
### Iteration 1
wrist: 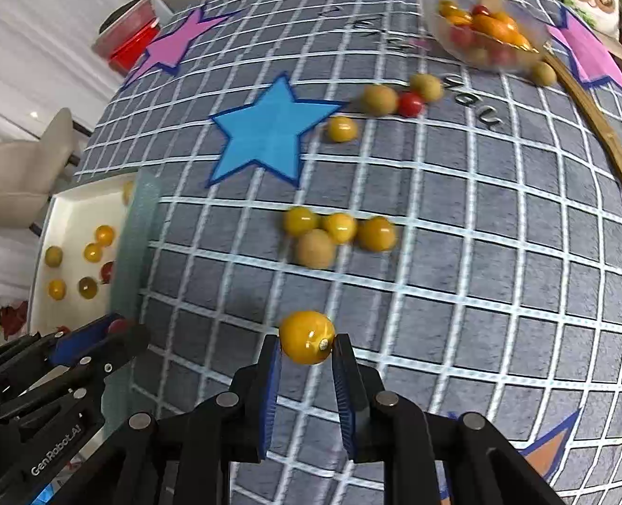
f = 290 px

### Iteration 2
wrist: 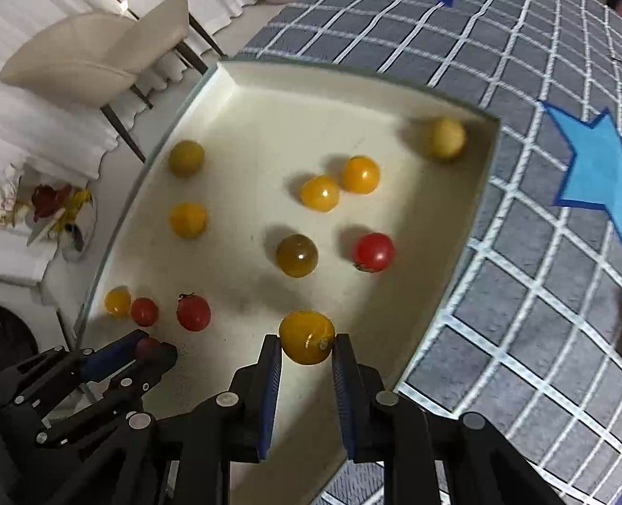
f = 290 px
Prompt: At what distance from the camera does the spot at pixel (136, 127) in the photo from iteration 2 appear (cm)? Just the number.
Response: 117.7

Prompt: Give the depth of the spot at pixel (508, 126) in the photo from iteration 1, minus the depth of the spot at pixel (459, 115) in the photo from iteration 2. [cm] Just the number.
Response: 4.0

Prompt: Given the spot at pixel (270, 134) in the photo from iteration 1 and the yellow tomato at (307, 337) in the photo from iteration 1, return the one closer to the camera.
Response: yellow tomato at (307, 337) in the photo from iteration 1

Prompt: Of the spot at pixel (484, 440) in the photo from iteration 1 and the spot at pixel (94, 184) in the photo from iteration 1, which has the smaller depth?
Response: spot at pixel (484, 440) in the photo from iteration 1

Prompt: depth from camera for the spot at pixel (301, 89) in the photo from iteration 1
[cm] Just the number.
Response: 23.5

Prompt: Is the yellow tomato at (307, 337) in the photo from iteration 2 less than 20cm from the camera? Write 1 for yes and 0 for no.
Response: 1

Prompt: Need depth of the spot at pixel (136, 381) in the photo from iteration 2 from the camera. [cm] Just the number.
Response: 13.0

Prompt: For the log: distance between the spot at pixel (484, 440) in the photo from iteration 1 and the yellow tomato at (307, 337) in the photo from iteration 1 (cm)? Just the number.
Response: 7.7

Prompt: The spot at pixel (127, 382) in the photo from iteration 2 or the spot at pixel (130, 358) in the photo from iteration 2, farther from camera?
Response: spot at pixel (130, 358) in the photo from iteration 2

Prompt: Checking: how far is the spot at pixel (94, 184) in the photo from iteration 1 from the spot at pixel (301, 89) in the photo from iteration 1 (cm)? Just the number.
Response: 24.5

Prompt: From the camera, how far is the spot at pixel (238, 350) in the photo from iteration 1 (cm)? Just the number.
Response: 18.7

